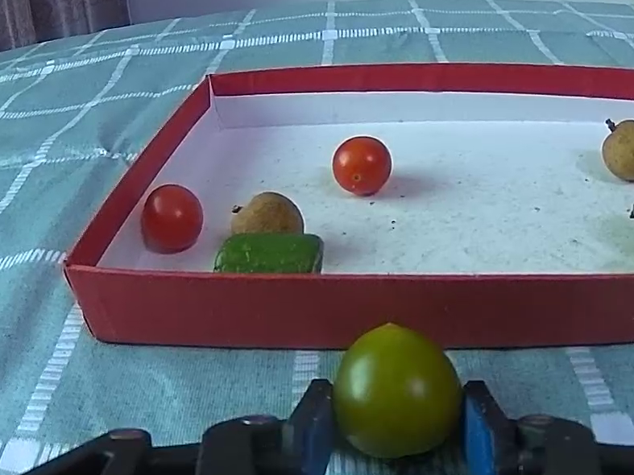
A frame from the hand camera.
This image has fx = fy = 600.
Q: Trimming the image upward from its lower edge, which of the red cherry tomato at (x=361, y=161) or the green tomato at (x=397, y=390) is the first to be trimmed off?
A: the green tomato
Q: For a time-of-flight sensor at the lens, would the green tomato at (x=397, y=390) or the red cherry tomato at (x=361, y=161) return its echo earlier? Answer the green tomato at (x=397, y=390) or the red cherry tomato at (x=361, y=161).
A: the green tomato
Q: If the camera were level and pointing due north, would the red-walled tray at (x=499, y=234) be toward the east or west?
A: east
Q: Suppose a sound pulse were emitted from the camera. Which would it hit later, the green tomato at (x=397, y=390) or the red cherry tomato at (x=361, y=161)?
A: the red cherry tomato
